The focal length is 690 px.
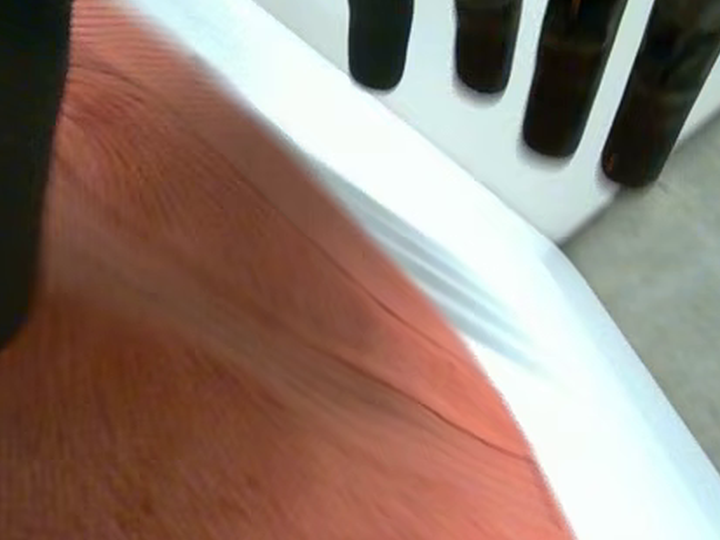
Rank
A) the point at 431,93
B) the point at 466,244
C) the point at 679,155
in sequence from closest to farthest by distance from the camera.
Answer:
1. the point at 466,244
2. the point at 431,93
3. the point at 679,155

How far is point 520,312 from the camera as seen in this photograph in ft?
1.73

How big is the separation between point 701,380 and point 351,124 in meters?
0.44

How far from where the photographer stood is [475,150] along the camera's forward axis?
2.462 feet

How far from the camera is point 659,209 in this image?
0.81 meters

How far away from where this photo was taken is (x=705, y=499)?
537mm

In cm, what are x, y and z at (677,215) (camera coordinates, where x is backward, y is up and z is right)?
(-78.8, 6.2, 36.2)

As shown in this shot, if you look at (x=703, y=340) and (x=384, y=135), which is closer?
(x=384, y=135)

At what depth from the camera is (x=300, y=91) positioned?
0.52m

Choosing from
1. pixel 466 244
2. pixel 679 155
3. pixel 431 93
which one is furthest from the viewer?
pixel 679 155

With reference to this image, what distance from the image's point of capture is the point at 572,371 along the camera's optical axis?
1.705ft

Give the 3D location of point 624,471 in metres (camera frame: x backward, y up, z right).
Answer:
(-0.444, -0.133, 0.175)

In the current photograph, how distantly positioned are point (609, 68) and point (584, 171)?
12.5 centimetres

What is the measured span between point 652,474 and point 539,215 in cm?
40.6

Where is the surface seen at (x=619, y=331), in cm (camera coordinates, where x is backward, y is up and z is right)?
(-75.9, -6.9, 28.8)

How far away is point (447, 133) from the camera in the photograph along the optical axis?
727mm

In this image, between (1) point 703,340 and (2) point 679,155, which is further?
(2) point 679,155

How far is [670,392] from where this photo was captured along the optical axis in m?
0.70

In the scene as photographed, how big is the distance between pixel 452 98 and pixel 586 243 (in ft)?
0.93

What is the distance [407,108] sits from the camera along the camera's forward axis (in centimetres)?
69.7

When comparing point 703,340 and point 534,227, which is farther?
point 534,227

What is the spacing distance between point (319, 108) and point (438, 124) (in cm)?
23.2

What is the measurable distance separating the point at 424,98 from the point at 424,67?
0.03m
